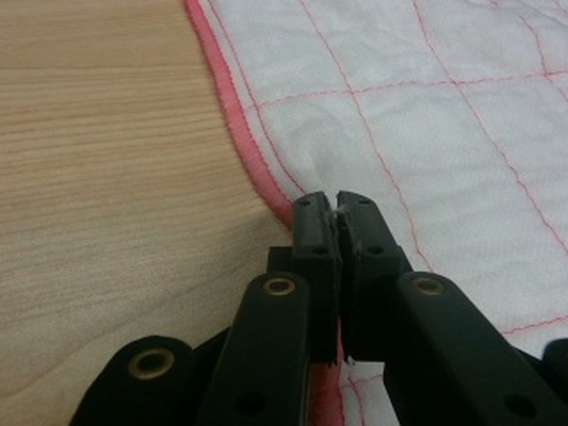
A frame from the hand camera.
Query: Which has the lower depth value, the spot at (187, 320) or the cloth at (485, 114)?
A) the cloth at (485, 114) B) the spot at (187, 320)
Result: B)
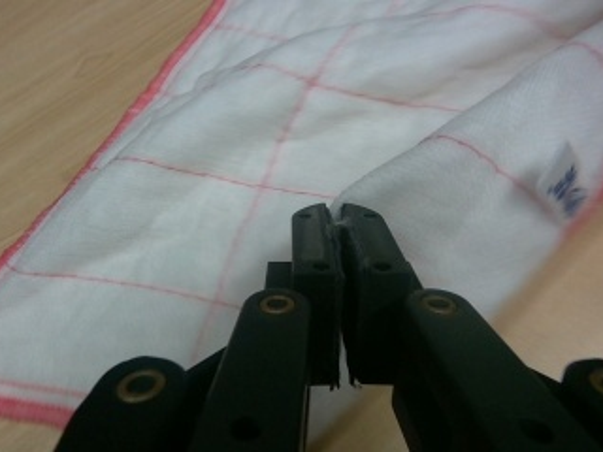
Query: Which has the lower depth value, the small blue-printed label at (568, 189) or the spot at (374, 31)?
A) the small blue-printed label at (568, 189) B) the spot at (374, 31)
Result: A)
